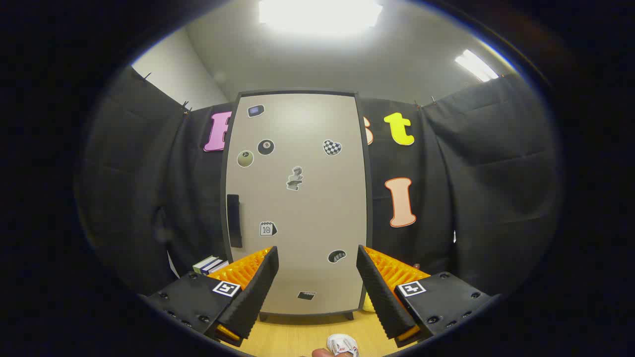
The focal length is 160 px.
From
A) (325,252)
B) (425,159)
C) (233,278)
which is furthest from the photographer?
(425,159)

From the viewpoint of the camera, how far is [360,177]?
38.3 centimetres

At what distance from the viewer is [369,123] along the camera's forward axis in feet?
3.121

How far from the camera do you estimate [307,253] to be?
13.91 inches

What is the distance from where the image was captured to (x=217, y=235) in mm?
679

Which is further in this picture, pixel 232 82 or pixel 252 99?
pixel 232 82

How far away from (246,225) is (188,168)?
2.419ft

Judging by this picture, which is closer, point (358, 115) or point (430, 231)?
point (358, 115)

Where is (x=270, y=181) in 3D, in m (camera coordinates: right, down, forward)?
(-0.117, -0.009, 0.358)

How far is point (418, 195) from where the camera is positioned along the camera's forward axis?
0.834m

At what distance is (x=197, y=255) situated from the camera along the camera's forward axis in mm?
627

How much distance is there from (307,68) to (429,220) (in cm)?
195.2

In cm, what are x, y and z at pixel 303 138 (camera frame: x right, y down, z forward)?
(-4.4, -13.1, 37.9)

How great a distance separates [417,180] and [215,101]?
219.9 cm

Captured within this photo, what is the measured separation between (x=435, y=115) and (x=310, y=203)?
0.980 metres

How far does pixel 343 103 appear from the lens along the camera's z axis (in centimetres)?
40.4

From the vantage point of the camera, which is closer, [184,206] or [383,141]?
[184,206]

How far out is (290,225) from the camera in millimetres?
354

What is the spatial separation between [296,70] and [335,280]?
2040 mm

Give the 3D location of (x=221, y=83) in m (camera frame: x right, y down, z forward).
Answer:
(-1.274, -1.487, 1.355)

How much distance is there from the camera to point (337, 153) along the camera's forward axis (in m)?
0.384

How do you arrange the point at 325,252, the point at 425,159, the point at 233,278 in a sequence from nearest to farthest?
the point at 233,278, the point at 325,252, the point at 425,159

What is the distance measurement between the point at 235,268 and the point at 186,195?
0.918m
